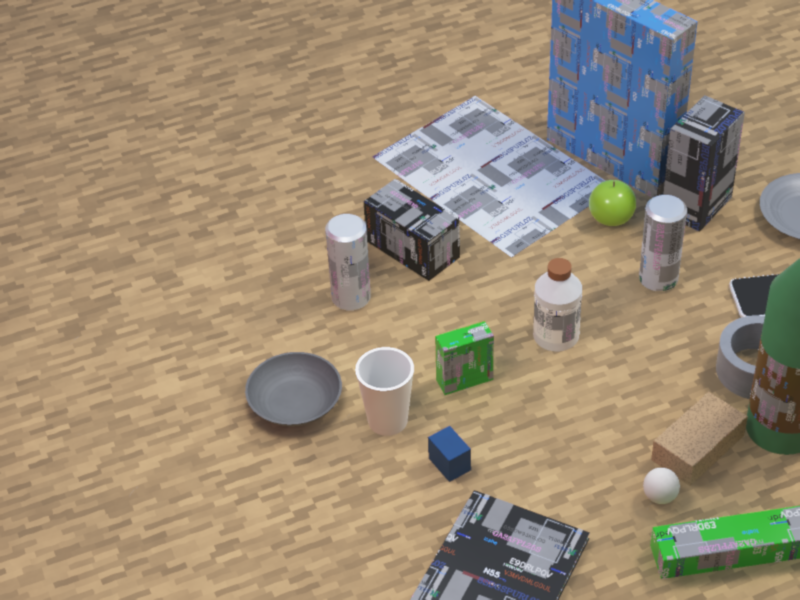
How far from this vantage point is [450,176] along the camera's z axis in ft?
7.691

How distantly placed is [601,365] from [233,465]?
0.490m

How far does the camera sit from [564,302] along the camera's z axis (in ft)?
6.661

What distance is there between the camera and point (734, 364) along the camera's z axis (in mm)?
2001

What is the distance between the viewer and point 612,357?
2.081 metres

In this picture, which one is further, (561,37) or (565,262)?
(561,37)

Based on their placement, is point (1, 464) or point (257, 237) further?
point (257, 237)

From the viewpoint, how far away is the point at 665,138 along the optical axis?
7.279 feet

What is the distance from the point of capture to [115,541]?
6.237 feet

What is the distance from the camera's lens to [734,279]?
2.163 m

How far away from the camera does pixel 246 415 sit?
2033mm

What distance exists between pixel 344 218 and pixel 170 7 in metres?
0.761

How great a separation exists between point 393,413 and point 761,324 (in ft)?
1.605

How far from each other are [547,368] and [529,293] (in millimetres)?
138

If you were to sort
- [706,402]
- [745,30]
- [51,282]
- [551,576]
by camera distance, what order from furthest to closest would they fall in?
1. [745,30]
2. [51,282]
3. [706,402]
4. [551,576]

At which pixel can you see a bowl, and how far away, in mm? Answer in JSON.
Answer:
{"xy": [293, 388], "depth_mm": 2057}

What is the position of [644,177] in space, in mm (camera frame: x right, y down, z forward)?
(348, -174, 2283)

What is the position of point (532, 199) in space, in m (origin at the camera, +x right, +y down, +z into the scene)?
(0.190, -0.144, 2.303)
